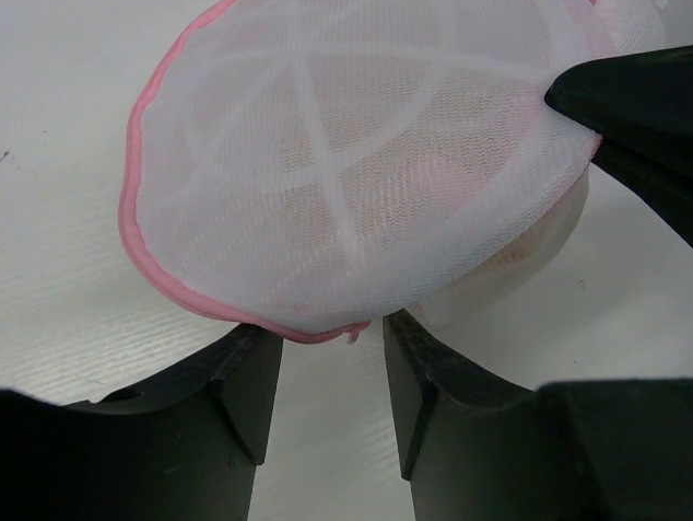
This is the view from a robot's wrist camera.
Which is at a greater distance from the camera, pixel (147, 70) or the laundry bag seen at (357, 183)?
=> pixel (147, 70)
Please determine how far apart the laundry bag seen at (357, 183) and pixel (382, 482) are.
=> 179 millimetres
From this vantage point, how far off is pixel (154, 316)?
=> 222 millimetres
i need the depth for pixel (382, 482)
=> 223 millimetres
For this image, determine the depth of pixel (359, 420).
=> 227 millimetres
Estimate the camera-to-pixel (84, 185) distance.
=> 228 millimetres
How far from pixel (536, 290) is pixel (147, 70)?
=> 259 millimetres
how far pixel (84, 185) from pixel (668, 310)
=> 348 millimetres
